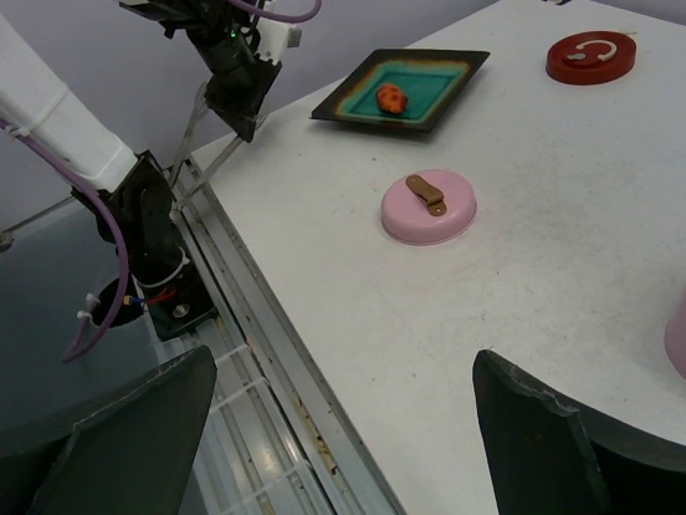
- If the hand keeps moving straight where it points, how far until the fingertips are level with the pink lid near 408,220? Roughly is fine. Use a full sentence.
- The forward distance from the fingertips along the approach axis to the pink lid near 408,220 is 33 cm.
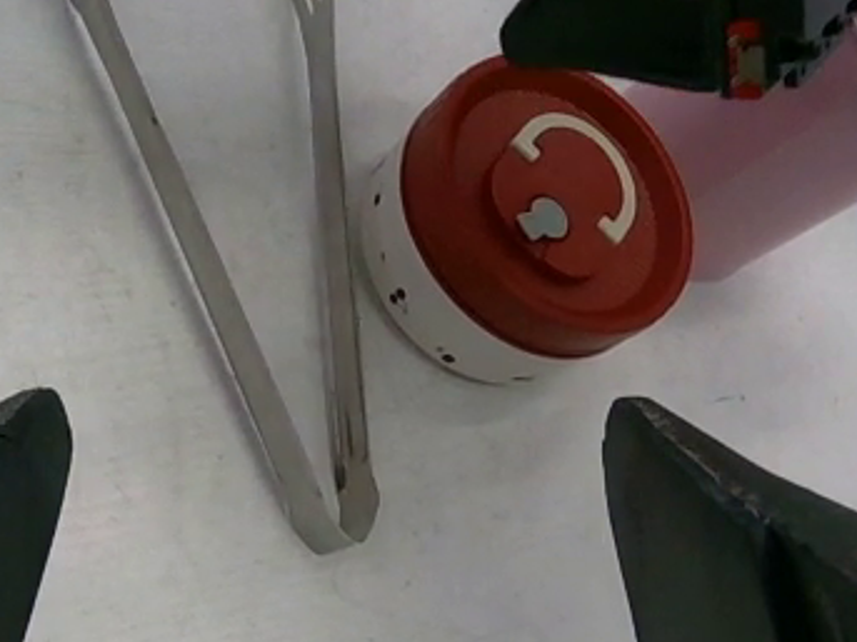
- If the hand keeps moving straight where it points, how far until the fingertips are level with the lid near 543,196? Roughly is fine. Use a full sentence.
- The forward distance from the fingertips along the approach axis to the lid near 543,196 is 17 cm.
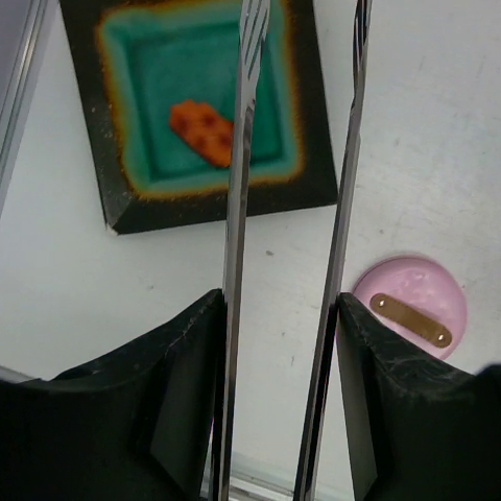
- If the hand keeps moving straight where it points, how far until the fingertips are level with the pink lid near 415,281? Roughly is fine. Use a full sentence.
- The forward distance from the fingertips along the approach axis to the pink lid near 415,281 is 13 cm.
